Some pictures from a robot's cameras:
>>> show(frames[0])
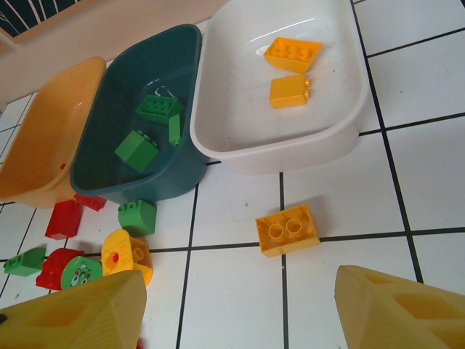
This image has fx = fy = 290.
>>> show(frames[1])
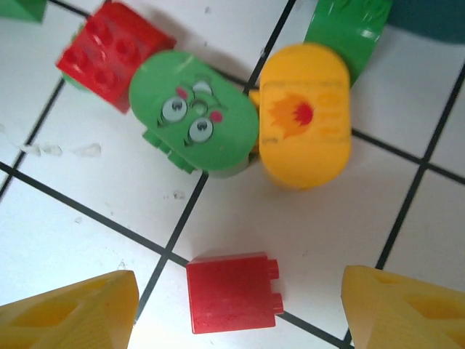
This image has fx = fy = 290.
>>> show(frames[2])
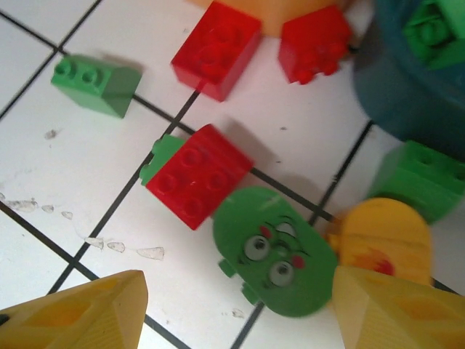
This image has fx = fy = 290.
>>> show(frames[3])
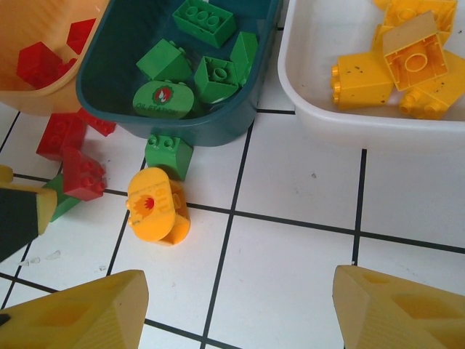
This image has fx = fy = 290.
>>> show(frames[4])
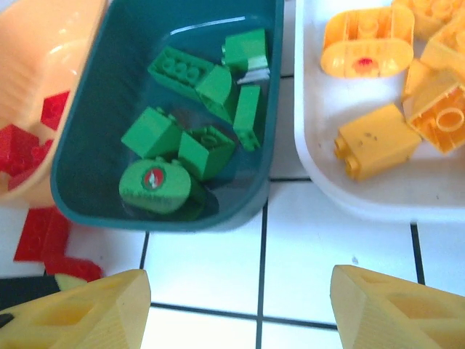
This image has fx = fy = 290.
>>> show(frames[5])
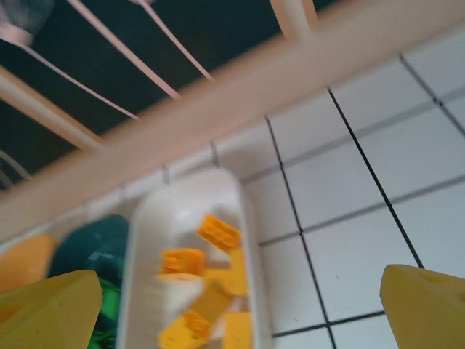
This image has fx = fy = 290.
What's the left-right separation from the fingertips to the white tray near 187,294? It's 5.9 centimetres to the left.
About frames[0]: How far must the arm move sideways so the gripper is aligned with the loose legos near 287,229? For the loose legos near 287,229: 4.4 centimetres to the right.
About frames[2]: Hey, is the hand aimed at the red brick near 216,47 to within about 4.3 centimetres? no
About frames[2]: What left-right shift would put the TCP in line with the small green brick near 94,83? Should be 7.4 centimetres to the left.
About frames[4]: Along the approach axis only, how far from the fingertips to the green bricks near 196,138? 15.4 centimetres in the pointing direction.
